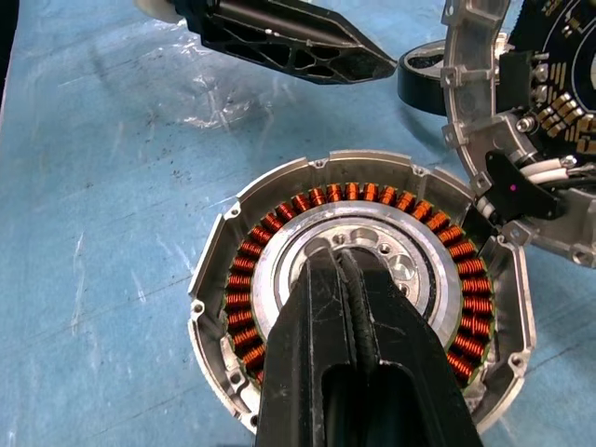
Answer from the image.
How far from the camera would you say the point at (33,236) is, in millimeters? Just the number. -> 179
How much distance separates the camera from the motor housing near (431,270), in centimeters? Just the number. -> 10.5
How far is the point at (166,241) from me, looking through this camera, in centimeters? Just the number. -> 16.7
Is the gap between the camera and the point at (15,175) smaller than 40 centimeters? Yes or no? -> yes
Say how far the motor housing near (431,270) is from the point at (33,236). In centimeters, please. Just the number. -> 18.3
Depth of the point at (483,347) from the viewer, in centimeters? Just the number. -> 9.7
